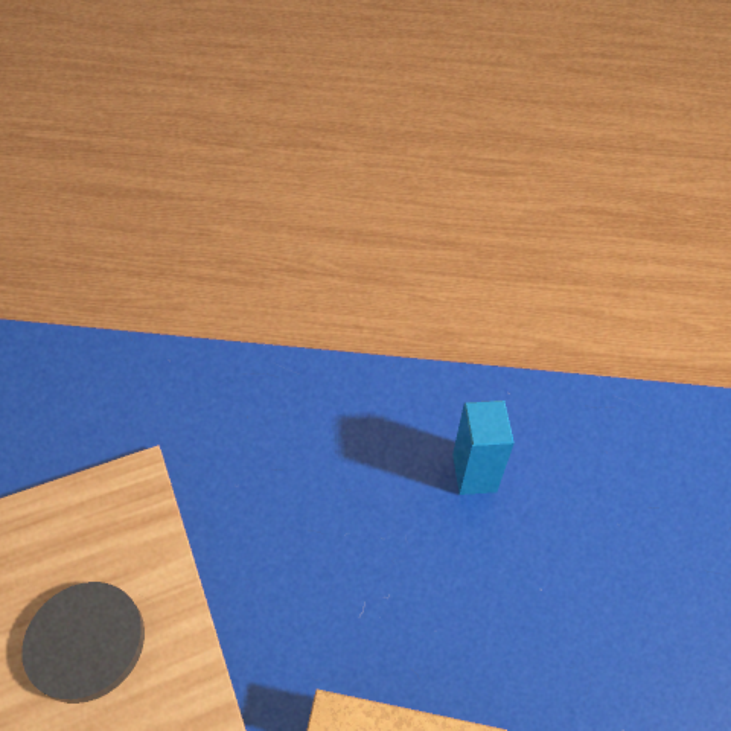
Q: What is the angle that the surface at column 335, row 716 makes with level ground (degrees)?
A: 0°
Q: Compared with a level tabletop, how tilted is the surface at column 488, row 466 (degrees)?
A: 90°
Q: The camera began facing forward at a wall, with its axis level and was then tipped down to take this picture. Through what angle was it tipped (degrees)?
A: 54°
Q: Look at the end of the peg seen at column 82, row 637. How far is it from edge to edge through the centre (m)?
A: 0.05 meters
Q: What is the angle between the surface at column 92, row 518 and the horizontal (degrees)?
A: 0°
